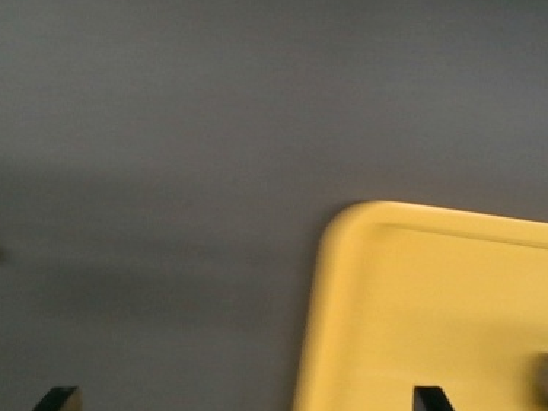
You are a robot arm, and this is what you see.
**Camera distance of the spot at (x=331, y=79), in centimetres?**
37.3 cm

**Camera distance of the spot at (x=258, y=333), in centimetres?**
41.1 cm

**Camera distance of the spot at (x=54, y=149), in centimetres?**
38.7 cm

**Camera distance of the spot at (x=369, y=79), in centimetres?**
37.2 cm

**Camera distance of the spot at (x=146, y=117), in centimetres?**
38.1 cm

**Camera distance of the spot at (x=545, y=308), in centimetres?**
40.3 cm

